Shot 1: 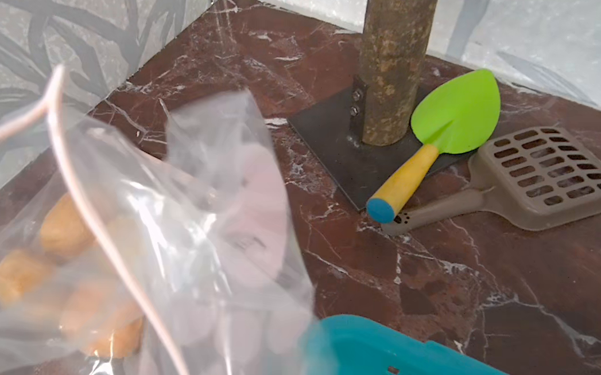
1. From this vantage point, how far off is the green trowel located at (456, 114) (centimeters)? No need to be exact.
46 centimeters
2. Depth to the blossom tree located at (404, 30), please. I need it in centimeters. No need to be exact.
34 centimeters
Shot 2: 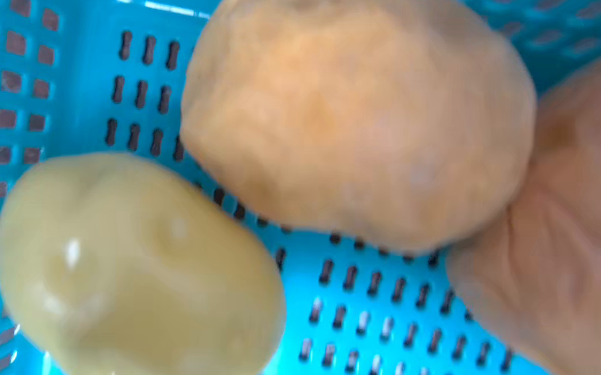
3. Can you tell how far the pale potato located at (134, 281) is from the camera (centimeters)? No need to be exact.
9 centimeters
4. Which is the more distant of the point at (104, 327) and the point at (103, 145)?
the point at (103, 145)
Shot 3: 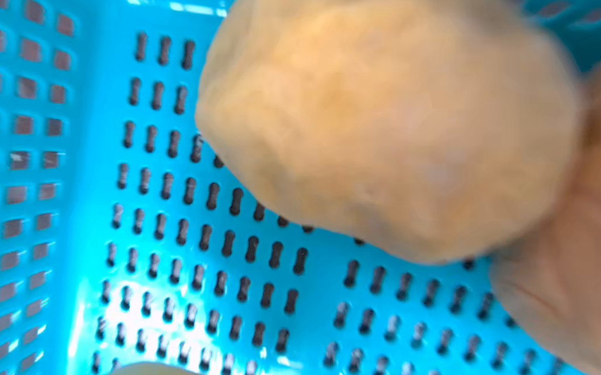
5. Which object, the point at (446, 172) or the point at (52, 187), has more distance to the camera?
the point at (52, 187)
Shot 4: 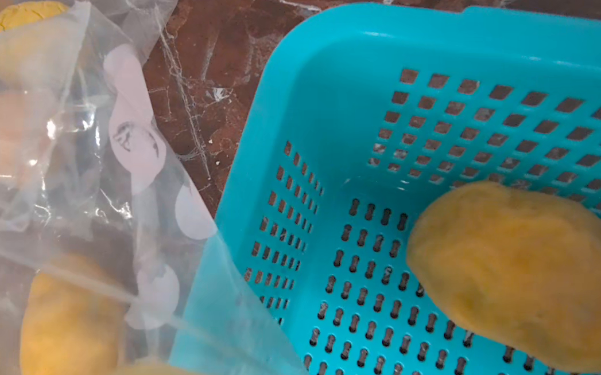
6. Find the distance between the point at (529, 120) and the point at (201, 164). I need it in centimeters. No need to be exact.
17 centimeters
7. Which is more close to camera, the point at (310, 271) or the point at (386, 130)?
the point at (386, 130)
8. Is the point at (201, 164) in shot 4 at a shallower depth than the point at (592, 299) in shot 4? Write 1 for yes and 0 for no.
0
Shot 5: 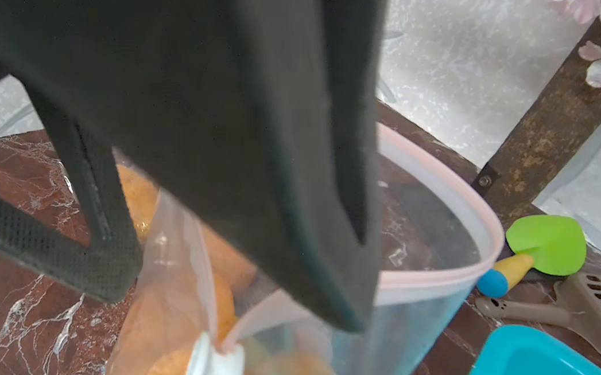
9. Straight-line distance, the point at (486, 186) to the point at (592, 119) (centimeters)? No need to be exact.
10 centimeters
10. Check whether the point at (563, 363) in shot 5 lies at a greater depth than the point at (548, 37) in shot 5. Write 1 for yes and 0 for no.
0
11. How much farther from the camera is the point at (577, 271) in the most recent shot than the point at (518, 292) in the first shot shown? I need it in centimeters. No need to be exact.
12 centimeters
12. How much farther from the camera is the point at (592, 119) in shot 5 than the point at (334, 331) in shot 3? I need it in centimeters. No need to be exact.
27 centimeters
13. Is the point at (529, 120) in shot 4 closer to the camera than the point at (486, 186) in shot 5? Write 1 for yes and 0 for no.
1
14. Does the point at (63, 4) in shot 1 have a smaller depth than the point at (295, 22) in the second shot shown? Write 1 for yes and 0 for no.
0
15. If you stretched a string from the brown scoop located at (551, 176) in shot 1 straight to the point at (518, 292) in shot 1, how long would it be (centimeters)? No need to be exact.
10 centimeters
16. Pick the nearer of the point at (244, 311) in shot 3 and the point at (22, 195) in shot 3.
the point at (22, 195) in shot 3
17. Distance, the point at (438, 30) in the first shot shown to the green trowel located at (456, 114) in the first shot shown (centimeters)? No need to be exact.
14 centimeters
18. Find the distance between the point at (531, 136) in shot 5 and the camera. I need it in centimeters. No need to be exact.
44 centimeters
